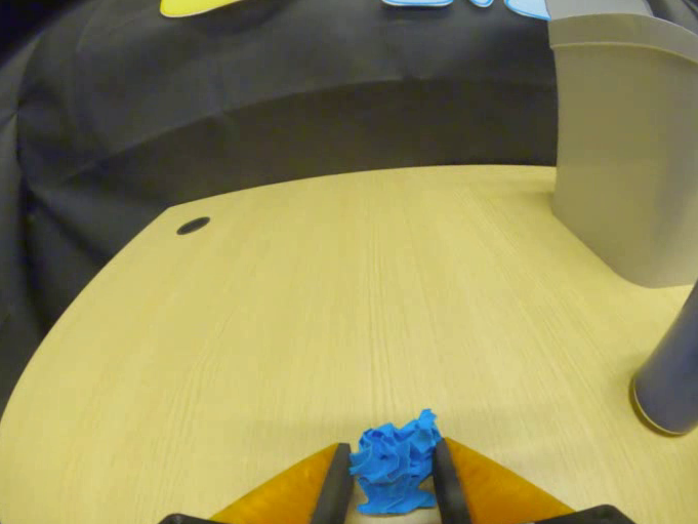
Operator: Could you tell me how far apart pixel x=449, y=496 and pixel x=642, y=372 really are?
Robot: Pixel x=642, y=372 lies at a distance from pixel x=449, y=496 of about 148 mm.
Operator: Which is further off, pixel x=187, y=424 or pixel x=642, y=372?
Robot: Comparing how far pixel x=187, y=424 and pixel x=642, y=372 are from the camera, the farther is pixel x=187, y=424.
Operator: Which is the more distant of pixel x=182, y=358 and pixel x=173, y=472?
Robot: Checking pixel x=182, y=358 against pixel x=173, y=472, the farther from the camera turns out to be pixel x=182, y=358.
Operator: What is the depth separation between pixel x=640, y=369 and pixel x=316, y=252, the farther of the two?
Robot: The difference in camera distance, pixel x=316, y=252 minus pixel x=640, y=369, is 197 mm.
